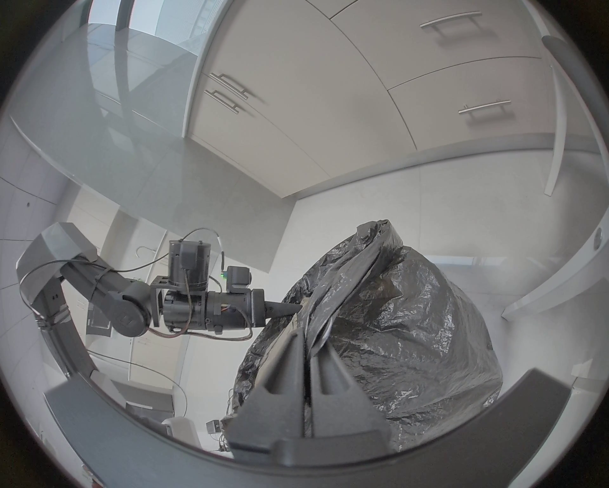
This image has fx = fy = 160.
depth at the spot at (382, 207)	584 mm
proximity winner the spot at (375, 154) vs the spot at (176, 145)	the spot at (375, 154)
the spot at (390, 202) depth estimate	563 mm
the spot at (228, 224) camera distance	822 mm
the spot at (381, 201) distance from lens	597 mm
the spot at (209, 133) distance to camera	610 mm
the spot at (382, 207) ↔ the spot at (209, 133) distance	826 mm
